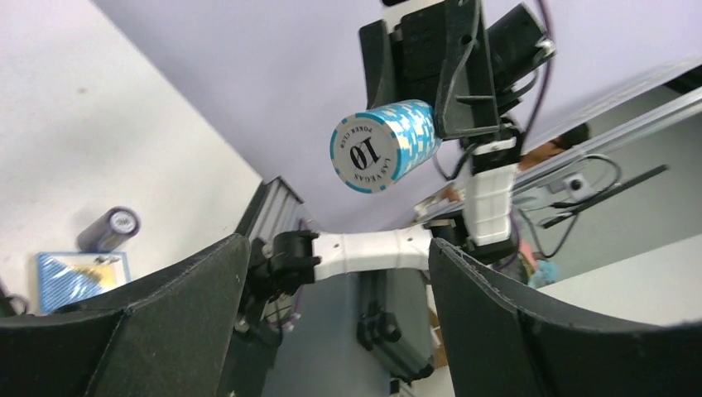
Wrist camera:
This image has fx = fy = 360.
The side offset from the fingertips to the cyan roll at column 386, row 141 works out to 2.2 centimeters right.
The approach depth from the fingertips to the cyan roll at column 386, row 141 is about 4.4 centimeters.
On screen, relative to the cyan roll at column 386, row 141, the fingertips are lower.
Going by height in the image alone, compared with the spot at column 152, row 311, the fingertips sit higher.
